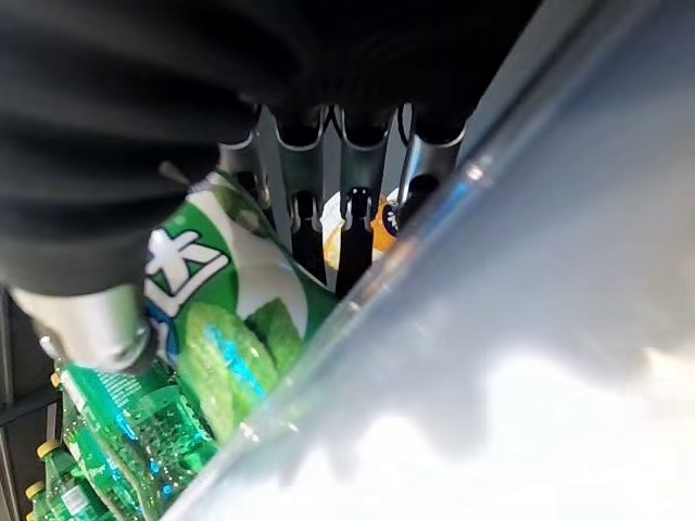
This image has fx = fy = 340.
Quick one: depth of the spot at pixel [75, 284]? [mm] Answer in a sentence. It's 68 mm away.
What's the camera's distance to the spot at pixel [516, 147]? [mm] Answer in a sentence. That's 111 mm.
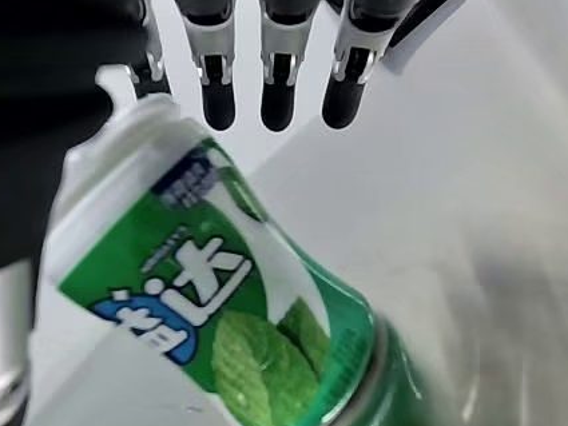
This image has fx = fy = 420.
Quick one: depth of the spot at pixel [281, 317]? [mm] Answer in a sentence. It's 119 mm away.
What's the camera's distance to the spot at pixel [358, 68]? [mm] Answer in a sentence. That's 150 mm.
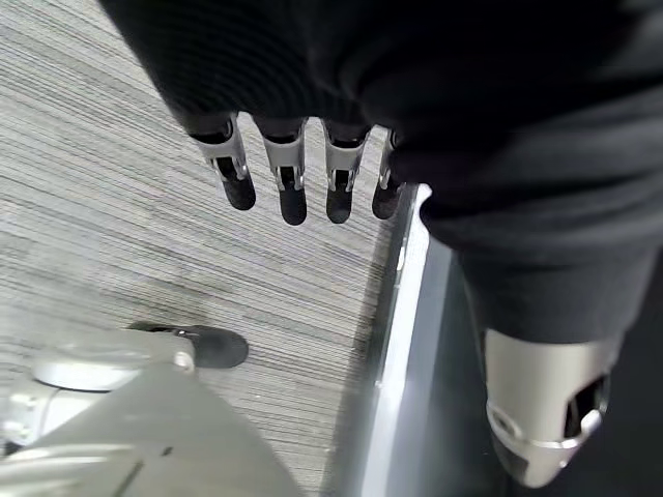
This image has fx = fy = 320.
Quick one: depth of the spot at pixel [164, 138]? [mm] Answer in a sentence. It's 505 mm away.
What's the camera's distance to the spot at pixel [508, 424]? [mm] Answer in a sentence. That's 77 mm.
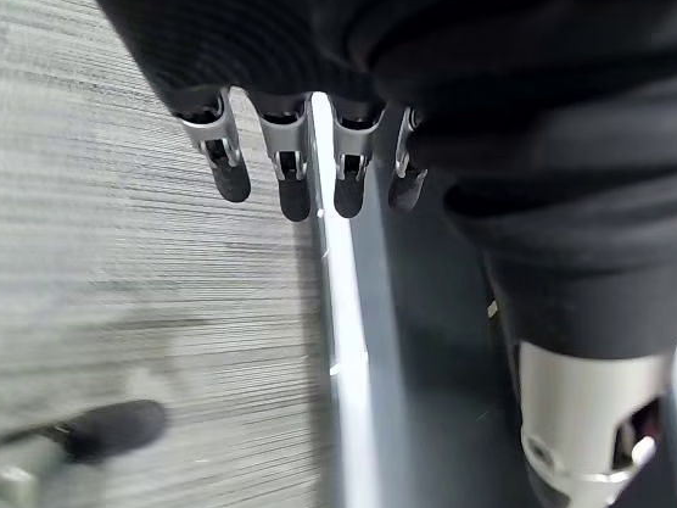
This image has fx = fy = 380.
Quick one: depth of the spot at pixel [417, 363]? [mm] Answer in a sentence. It's 531 mm away.
What's the camera's distance to the spot at pixel [35, 467]? [mm] Answer in a sentence. That's 413 mm.
